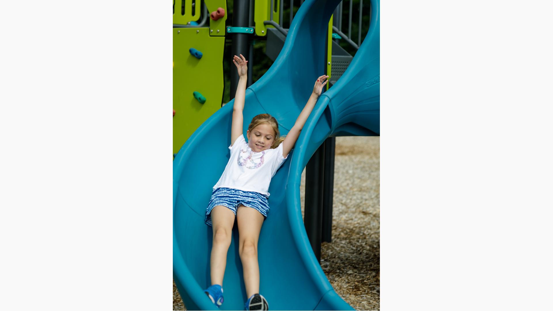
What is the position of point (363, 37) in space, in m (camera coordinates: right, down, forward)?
(2.79, -3.80, 16.00)

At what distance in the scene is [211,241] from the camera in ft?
10.00

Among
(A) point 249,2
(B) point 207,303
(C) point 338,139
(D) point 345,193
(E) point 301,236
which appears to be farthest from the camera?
(C) point 338,139

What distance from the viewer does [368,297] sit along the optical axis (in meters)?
4.16

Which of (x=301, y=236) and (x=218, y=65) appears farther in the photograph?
(x=218, y=65)

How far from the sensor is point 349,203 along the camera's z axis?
766 cm

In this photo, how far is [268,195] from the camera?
3232mm

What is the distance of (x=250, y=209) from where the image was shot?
10.1 feet

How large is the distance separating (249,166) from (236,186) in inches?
7.3

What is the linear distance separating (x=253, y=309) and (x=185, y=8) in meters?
3.56

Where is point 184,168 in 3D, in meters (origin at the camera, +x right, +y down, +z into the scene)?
(-0.58, 0.08, 3.12)

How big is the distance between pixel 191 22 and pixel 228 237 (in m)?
3.97

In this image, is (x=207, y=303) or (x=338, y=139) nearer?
(x=207, y=303)

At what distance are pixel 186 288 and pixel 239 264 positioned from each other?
0.62 metres

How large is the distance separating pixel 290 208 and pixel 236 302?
61cm

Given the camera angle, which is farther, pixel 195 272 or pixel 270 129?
pixel 270 129

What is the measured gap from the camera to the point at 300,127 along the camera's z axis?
3.38m

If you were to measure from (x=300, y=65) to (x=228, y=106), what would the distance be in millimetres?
859

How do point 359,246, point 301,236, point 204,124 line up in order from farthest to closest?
1. point 359,246
2. point 204,124
3. point 301,236

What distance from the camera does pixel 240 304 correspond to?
273 cm

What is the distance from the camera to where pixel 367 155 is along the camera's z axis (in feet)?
39.1

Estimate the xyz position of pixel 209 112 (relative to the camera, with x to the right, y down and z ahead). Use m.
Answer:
(-0.68, -0.43, 5.00)

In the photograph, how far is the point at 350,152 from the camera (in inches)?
486
